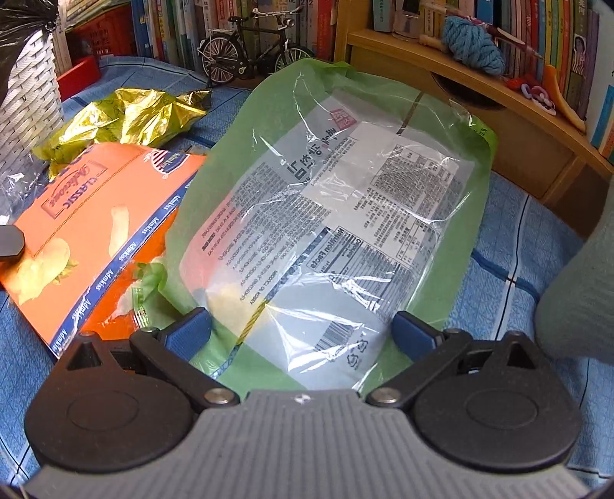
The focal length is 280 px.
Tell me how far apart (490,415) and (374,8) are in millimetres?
317

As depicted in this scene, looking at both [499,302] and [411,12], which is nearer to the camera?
[499,302]

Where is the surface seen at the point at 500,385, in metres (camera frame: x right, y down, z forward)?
(0.048, 0.035, 0.051)

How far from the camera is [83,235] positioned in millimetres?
108

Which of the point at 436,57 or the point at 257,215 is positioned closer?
the point at 257,215

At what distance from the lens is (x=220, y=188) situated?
0.155 meters

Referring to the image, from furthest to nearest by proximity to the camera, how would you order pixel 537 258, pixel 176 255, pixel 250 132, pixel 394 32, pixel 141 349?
pixel 394 32, pixel 537 258, pixel 250 132, pixel 176 255, pixel 141 349

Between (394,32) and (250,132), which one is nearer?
(250,132)

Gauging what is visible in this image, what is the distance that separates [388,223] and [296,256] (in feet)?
0.198

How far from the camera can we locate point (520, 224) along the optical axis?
19.6 cm

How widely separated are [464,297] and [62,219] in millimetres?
240

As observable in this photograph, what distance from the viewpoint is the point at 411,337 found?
10.4 centimetres

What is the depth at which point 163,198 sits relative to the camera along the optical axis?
0.134 meters

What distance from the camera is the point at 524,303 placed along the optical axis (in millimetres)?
156

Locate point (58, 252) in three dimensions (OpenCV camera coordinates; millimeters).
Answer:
(-115, 4, 98)

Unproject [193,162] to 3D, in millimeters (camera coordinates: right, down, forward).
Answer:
(-64, -48, 155)

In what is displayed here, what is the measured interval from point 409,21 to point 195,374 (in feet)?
1.038

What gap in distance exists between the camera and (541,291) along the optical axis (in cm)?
16.1

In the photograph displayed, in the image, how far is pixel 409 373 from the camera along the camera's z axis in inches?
2.55

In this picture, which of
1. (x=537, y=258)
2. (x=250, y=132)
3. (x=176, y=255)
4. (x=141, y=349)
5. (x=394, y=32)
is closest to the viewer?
(x=141, y=349)

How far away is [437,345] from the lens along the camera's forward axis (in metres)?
0.077

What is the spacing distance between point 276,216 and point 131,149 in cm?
11.0

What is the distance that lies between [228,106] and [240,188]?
0.566ft
